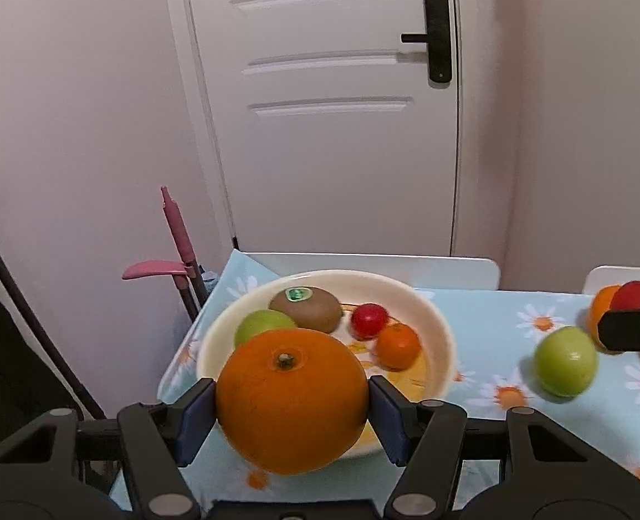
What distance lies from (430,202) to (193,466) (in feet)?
3.829

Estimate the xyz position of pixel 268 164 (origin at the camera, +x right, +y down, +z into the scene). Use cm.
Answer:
(-16.3, -30.7, 130.3)

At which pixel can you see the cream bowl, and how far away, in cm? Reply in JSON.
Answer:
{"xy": [437, 330], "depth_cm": 32.2}

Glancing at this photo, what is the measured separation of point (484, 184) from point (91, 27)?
1.171 metres

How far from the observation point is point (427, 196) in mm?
1278

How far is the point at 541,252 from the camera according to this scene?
0.975m

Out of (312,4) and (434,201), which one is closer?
(312,4)

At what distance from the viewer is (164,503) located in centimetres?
5.6

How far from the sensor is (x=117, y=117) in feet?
2.867

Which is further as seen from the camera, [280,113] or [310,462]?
[280,113]

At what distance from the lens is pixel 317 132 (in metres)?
1.224

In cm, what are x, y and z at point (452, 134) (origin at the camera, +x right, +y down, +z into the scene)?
(39.7, -37.7, 115.2)

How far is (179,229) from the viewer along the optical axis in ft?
1.761

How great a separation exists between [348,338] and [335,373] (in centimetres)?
23.1

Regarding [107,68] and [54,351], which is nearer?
[54,351]

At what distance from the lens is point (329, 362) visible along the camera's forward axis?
13.2 centimetres

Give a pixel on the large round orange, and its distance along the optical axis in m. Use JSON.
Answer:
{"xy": [293, 399], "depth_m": 0.122}

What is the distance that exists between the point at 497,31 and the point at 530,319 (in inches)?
37.96

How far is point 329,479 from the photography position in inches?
9.80
